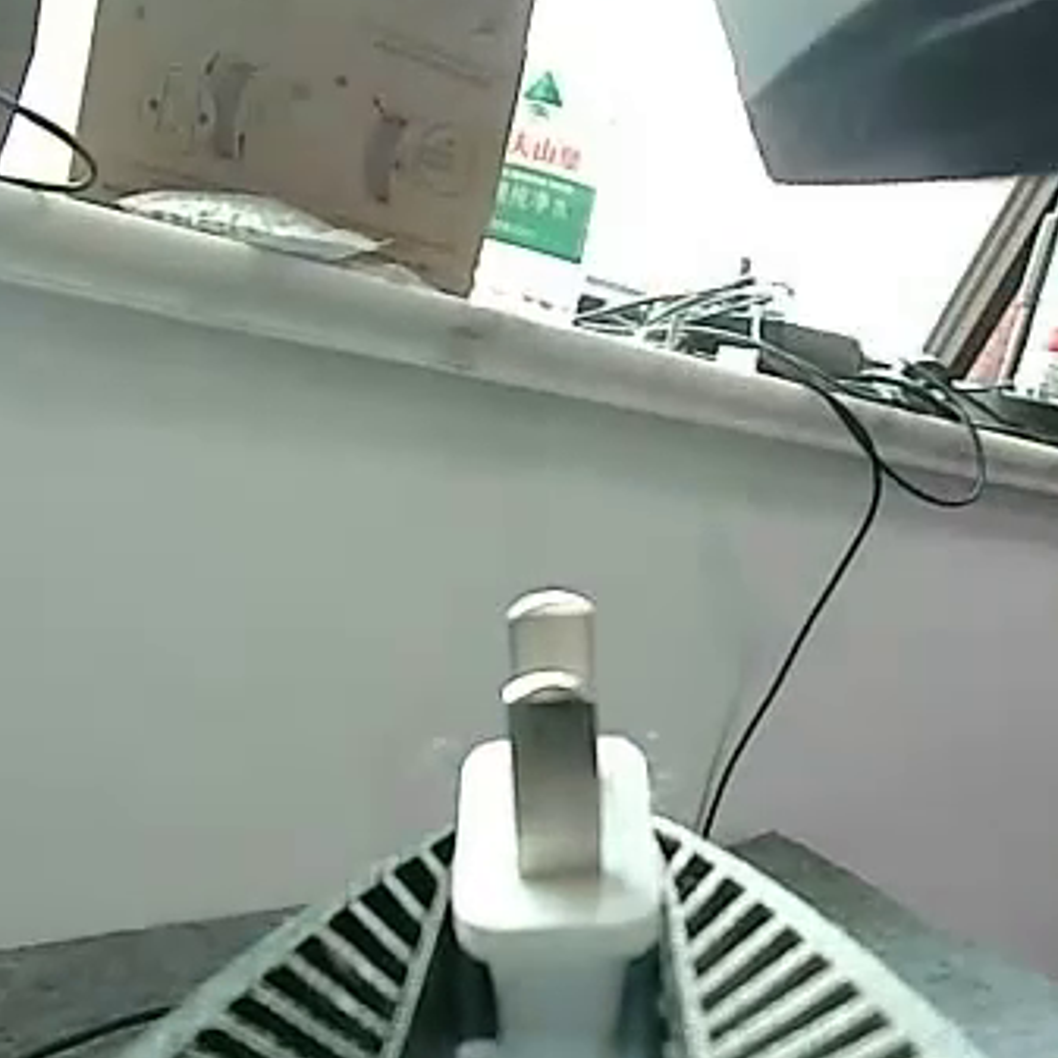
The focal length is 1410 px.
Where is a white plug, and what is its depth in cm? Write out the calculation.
Pixel: (557, 871)
Edges: (453, 907), (657, 907)
Size in pixels = 657 - 453 = 204 px
Real size ~ 1.7 cm
Distance = focal length * real size / size in pixels = 1410 * 1.7 / 204 = 11.8 cm
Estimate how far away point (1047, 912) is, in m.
1.07
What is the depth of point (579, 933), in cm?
11.4
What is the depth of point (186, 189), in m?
0.47
